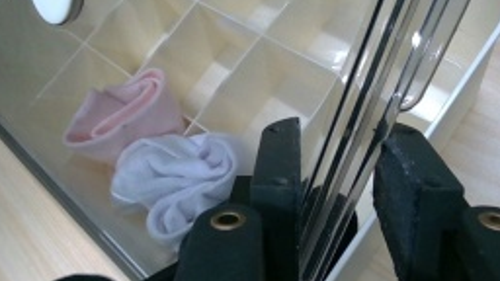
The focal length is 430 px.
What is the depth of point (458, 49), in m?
0.248
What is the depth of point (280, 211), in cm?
7.6
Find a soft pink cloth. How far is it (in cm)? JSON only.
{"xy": [127, 114], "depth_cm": 22.2}
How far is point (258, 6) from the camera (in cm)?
31.1
